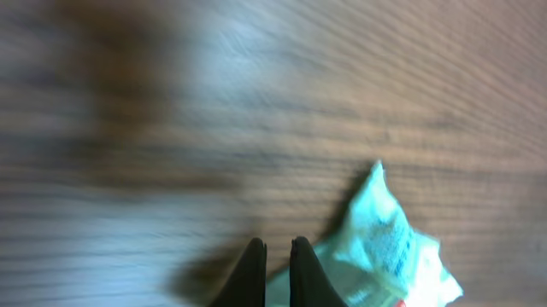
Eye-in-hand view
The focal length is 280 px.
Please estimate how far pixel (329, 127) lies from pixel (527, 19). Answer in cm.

The real-world distance between pixel (329, 127) and pixel (527, 19) is approximately 12.2 cm.

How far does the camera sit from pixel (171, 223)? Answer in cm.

The distance between the lens and pixel (171, 223) is 10.7 cm.

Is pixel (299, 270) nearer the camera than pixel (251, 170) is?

yes

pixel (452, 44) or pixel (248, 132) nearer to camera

The nearer to the camera, of pixel (452, 44) and pixel (248, 132), is pixel (248, 132).

